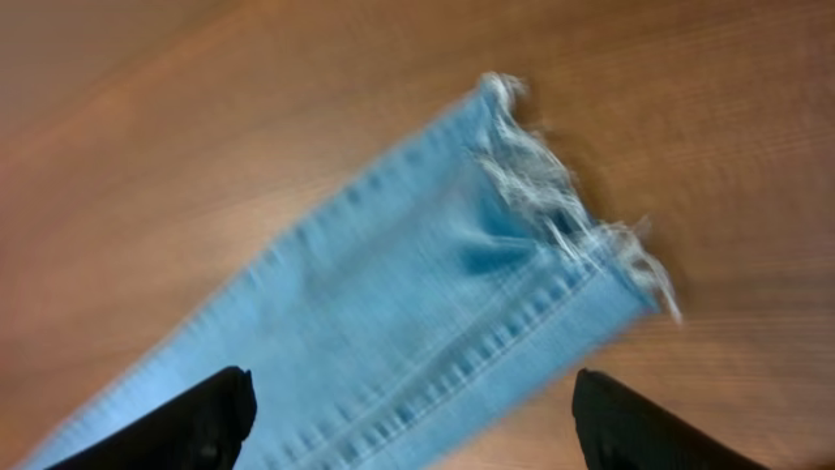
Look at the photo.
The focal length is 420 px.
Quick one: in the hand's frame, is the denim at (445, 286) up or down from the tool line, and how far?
4.4 cm down
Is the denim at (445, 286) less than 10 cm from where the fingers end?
No
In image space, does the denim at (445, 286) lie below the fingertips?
No
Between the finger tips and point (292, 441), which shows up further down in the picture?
Point (292, 441)
